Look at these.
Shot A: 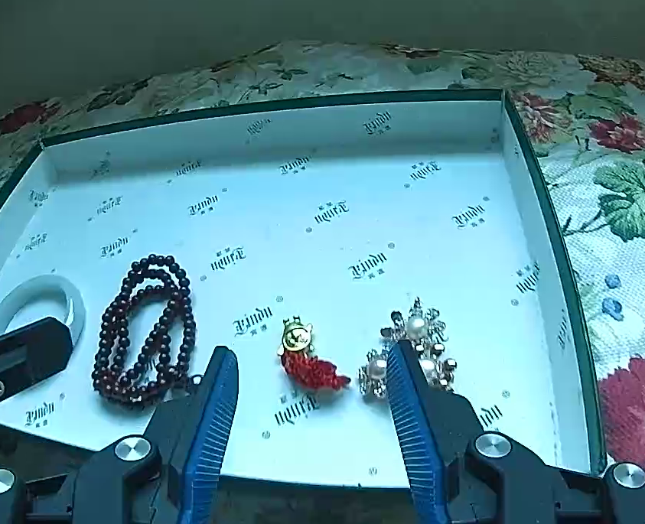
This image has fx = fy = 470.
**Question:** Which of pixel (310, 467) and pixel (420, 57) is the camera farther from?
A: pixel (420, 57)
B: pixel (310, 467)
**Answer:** A: pixel (420, 57)

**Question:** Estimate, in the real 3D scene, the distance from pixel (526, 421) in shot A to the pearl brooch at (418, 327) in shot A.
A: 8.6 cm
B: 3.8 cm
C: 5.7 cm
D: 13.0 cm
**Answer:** C: 5.7 cm

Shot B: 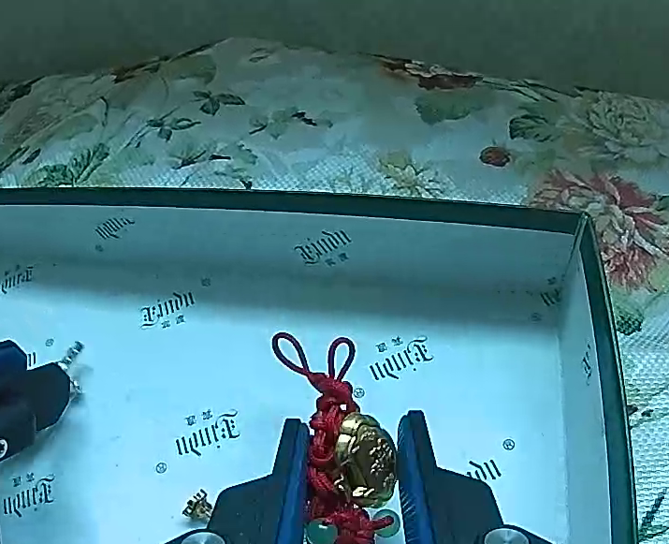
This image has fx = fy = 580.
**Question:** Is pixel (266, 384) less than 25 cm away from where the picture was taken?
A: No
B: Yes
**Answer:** B: Yes

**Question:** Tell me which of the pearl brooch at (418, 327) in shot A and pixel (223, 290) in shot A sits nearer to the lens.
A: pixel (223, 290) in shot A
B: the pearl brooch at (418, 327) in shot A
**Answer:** B: the pearl brooch at (418, 327) in shot A

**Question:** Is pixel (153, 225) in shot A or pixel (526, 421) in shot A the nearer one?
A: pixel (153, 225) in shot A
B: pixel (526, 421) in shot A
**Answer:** B: pixel (526, 421) in shot A

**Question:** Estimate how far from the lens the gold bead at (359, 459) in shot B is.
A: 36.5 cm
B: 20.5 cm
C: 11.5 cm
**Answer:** C: 11.5 cm

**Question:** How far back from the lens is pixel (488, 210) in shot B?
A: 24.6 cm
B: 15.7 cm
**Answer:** B: 15.7 cm

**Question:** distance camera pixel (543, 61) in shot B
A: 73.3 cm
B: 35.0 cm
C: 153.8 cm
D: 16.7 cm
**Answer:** B: 35.0 cm

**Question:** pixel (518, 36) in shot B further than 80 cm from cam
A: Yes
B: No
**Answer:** B: No

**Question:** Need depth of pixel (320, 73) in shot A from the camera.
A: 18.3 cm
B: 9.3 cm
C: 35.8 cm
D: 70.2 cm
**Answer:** C: 35.8 cm

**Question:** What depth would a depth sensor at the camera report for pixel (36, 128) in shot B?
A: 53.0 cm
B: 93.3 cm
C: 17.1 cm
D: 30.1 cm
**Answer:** D: 30.1 cm

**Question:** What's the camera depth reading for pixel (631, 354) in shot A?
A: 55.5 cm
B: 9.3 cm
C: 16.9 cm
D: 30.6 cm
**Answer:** C: 16.9 cm

